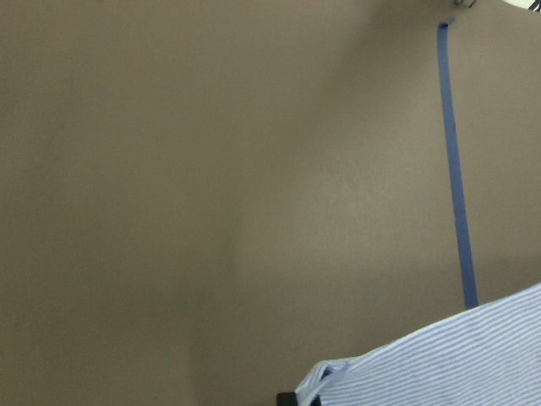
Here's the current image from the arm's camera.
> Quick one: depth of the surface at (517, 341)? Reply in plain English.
Depth: 24.5 cm.
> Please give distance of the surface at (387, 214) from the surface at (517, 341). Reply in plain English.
About 11.1 cm apart.
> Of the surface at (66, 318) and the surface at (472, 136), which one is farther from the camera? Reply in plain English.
The surface at (472, 136) lies farther out.
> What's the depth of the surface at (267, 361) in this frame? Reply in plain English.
Roughly 21.6 cm.
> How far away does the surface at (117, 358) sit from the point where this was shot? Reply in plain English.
Somewhere near 20.2 cm.
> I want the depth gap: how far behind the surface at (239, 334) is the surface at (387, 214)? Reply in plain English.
Around 4.9 cm, I think.
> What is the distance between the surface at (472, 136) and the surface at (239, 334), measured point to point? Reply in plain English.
Around 23.6 cm, point to point.
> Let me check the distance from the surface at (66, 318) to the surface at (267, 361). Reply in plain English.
Approximately 10.9 cm.
